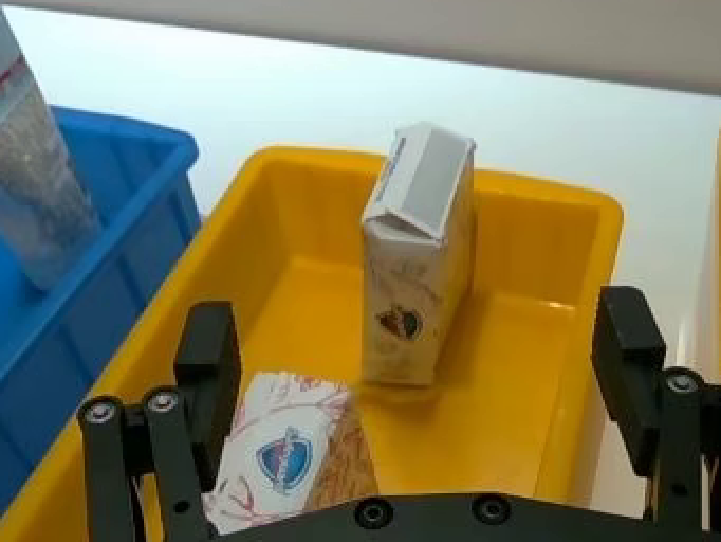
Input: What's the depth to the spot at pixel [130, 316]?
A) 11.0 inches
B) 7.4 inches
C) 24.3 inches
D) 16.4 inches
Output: D
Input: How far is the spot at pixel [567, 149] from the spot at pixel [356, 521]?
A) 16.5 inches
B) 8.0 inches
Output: A
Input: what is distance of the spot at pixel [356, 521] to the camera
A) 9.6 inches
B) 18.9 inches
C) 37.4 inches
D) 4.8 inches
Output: D
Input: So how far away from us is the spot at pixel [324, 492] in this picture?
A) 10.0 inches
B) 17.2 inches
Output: A
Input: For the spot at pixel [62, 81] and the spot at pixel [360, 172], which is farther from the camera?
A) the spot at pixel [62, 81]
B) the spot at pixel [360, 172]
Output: A
